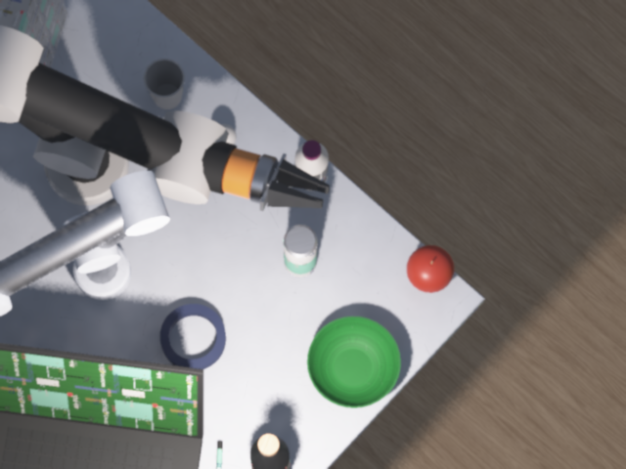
Compute the depth of point <624, 368> in camera coordinates.
(A) 4.3 m (B) 1.5 m (C) 0.9 m (D) 2.6 m
A
More than 6 m between the camera and the bottle at <313, 159>?
(A) No (B) Yes
A
Please tell me the depth of the bowl at <353, 362> as seen from the camera.
(A) 5.1 m (B) 3.4 m (C) 1.5 m (D) 2.2 m
B
